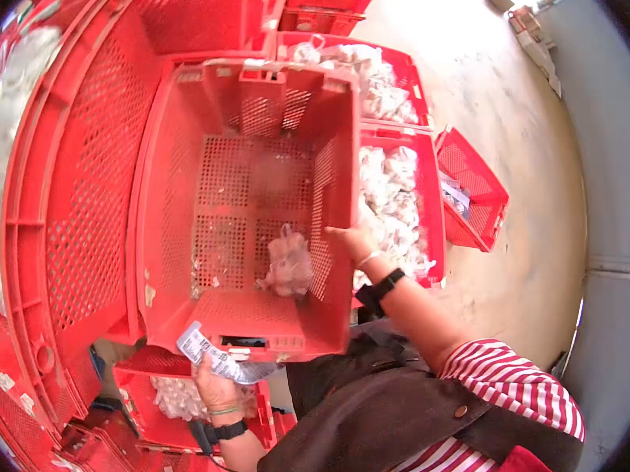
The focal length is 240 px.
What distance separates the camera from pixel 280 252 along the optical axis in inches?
27.12

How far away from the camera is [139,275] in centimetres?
36.0

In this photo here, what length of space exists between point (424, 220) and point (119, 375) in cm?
139.7

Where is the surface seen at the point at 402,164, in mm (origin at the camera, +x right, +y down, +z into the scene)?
(323, -263, 825)

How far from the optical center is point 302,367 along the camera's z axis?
0.601 meters

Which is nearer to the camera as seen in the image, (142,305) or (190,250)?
(142,305)

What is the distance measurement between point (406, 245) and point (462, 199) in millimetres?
726

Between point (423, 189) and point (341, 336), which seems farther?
point (423, 189)

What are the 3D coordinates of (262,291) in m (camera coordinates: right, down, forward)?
(-0.157, 0.164, 0.703)

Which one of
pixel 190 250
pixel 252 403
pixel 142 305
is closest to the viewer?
pixel 142 305

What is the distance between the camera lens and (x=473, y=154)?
3.542ft

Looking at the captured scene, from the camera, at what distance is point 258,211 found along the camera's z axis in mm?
723

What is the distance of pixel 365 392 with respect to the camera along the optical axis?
0.835 ft

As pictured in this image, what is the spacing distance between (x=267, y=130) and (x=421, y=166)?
23.94 inches

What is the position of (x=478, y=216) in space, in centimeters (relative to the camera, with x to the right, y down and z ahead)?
(100.2, -12.2, 123.9)

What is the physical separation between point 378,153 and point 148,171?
2.321ft

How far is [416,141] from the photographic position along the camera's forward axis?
827 millimetres

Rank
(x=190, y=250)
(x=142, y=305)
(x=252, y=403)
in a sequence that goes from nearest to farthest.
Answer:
(x=142, y=305) → (x=190, y=250) → (x=252, y=403)

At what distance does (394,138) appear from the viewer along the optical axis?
0.822m

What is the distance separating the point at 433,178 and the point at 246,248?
0.732m

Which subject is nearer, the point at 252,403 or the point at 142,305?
the point at 142,305

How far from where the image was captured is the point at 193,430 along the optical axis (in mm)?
278

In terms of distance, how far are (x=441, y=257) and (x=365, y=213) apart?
1.154 feet
